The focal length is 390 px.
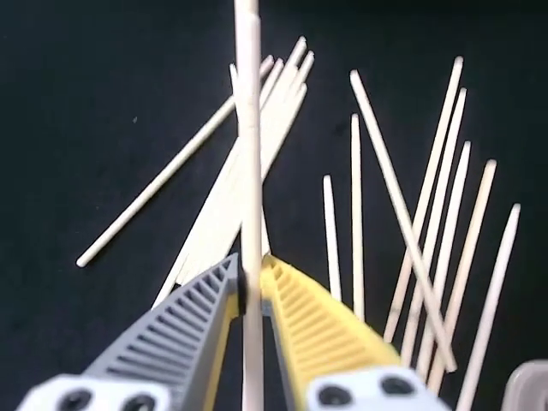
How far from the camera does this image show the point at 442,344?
21.2 centimetres

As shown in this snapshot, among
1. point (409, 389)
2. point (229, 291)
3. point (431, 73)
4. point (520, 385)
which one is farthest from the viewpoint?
point (431, 73)

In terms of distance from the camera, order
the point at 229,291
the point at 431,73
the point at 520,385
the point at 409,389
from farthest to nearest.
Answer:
the point at 431,73 → the point at 520,385 → the point at 229,291 → the point at 409,389

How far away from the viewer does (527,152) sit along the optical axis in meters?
0.25

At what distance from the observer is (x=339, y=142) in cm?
26.2

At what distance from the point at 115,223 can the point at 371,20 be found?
235 mm

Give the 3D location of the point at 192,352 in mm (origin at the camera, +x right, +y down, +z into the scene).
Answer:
(-16, 34, 86)

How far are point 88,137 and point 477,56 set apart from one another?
0.922 ft

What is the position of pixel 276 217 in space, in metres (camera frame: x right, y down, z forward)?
(0.007, 0.011, 0.248)

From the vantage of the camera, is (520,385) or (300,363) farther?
(520,385)

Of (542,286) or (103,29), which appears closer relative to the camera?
(542,286)

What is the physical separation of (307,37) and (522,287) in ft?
0.71

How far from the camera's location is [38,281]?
249mm

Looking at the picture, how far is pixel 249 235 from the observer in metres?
0.13

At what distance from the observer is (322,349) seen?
0.09 m

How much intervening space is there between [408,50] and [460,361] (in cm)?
20.5

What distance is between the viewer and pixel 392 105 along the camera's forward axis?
0.27 m

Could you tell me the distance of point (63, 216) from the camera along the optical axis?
263mm

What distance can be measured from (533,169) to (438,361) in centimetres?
13.3

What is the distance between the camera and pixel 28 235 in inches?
10.28

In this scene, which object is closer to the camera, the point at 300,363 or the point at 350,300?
the point at 300,363

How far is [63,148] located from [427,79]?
0.859ft

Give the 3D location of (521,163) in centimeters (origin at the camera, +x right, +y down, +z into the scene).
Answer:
(16.0, -2.3, 24.4)
